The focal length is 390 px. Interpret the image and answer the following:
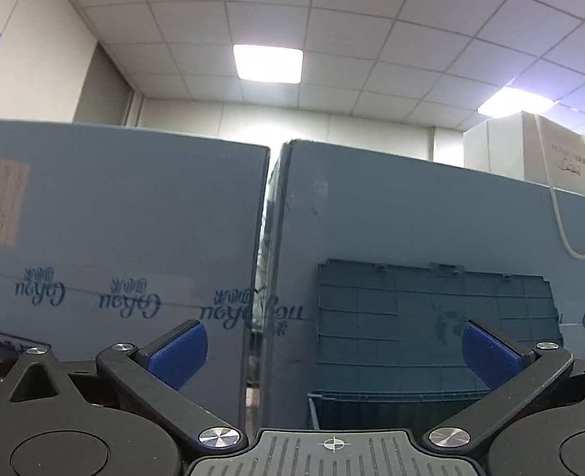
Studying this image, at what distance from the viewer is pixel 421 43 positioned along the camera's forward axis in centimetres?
256.4

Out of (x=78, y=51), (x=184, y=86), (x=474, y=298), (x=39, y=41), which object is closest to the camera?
(x=474, y=298)

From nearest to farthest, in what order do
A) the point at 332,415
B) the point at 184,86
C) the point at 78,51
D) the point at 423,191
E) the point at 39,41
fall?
the point at 332,415
the point at 423,191
the point at 39,41
the point at 78,51
the point at 184,86

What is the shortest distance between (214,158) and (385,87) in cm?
347.8

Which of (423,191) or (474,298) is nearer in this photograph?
(474,298)

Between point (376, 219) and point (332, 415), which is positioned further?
point (376, 219)

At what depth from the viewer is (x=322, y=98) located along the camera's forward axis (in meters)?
3.79

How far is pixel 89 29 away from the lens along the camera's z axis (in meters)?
2.70

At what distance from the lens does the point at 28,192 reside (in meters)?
0.28

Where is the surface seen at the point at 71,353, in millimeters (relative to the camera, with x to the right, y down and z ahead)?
(-187, 96, 282)

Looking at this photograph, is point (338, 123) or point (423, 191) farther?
point (338, 123)

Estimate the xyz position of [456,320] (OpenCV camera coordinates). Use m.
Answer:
(0.119, 0.061, 0.266)

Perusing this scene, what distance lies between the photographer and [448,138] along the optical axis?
4.05 metres

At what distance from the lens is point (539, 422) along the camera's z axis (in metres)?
0.06

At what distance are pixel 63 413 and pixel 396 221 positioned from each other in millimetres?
273

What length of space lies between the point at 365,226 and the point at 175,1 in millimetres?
2813

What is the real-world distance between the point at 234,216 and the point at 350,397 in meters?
0.16

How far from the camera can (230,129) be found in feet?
13.44

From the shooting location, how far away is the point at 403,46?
265.2 cm

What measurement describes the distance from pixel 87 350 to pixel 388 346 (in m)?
0.24

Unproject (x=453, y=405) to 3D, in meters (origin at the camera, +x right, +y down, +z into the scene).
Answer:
(0.107, 0.115, 0.233)

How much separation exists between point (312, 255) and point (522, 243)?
0.19 meters

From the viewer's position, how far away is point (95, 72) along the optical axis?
303.1 centimetres
